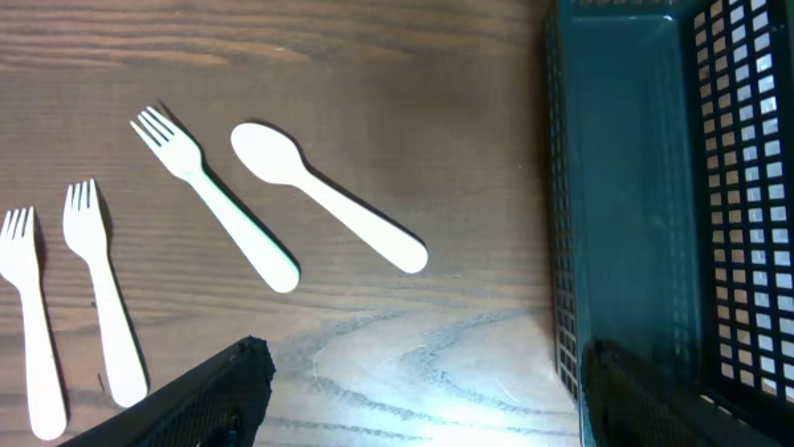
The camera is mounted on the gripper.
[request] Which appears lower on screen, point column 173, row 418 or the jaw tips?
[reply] Point column 173, row 418
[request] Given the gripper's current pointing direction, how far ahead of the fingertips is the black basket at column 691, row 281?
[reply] 17.4 cm
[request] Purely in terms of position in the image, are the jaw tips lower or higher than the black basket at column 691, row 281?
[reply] Lower
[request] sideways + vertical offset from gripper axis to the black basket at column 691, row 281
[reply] Right by 18.8 cm, down by 10.4 cm
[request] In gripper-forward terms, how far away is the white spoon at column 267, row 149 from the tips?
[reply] 22.1 cm
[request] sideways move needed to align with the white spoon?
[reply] Left by 10.9 cm
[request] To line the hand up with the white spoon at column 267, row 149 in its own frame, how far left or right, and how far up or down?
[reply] Left by 10.9 cm, down by 2.4 cm
